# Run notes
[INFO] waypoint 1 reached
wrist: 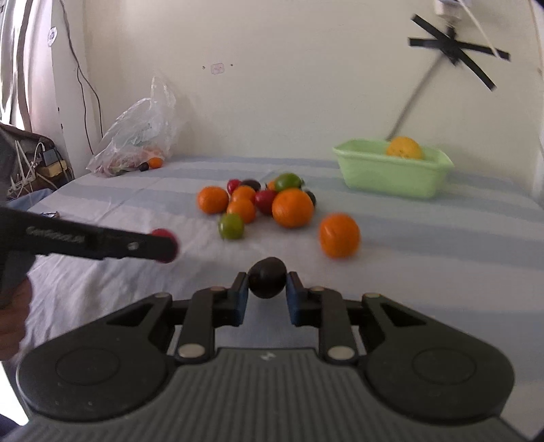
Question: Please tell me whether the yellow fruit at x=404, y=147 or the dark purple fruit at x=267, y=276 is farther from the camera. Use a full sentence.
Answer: Of the yellow fruit at x=404, y=147 and the dark purple fruit at x=267, y=276, the one sitting further away is the yellow fruit.

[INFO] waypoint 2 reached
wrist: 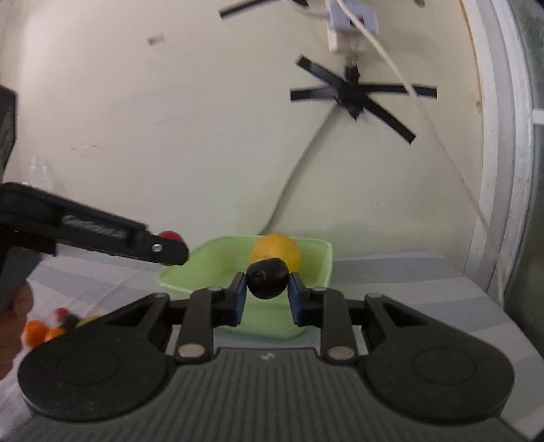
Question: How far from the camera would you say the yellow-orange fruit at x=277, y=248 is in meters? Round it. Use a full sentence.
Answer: The distance between the camera and the yellow-orange fruit at x=277, y=248 comes out to 0.30 metres.

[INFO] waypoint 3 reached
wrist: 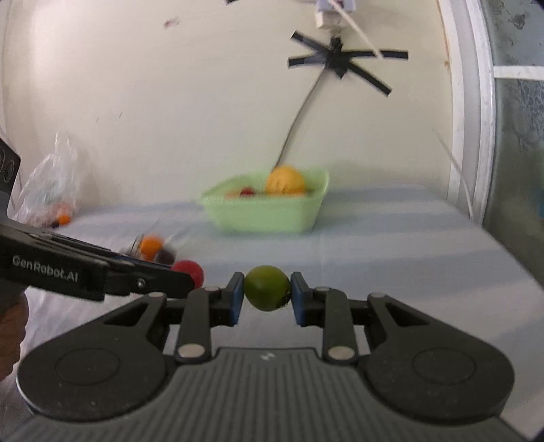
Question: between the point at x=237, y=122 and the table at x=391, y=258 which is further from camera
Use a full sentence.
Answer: Depth comparison of the point at x=237, y=122 and the table at x=391, y=258: the farther is the point at x=237, y=122.

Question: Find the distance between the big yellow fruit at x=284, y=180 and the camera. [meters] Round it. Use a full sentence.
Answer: The distance between the camera and the big yellow fruit at x=284, y=180 comes out to 0.38 metres.

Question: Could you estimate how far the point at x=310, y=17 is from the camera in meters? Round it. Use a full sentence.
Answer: Seen from the camera, the point at x=310, y=17 lies at a depth of 0.35 metres.

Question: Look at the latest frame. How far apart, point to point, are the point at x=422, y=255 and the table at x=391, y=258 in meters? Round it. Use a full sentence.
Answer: The distance of the point at x=422, y=255 from the table at x=391, y=258 is about 0.04 metres.

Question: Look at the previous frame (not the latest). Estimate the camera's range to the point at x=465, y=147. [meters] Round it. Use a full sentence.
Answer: The estimated depth of the point at x=465, y=147 from the camera is 0.31 metres.

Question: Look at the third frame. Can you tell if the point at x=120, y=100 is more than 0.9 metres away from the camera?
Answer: no

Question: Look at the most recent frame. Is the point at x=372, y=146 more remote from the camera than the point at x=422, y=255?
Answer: yes

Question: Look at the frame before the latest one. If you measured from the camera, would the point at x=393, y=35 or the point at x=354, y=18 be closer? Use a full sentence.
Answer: Of the point at x=393, y=35 and the point at x=354, y=18, the one in front from the camera's view is the point at x=354, y=18.

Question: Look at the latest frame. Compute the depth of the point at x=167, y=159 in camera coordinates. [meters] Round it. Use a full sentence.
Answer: Seen from the camera, the point at x=167, y=159 lies at a depth of 0.50 metres.

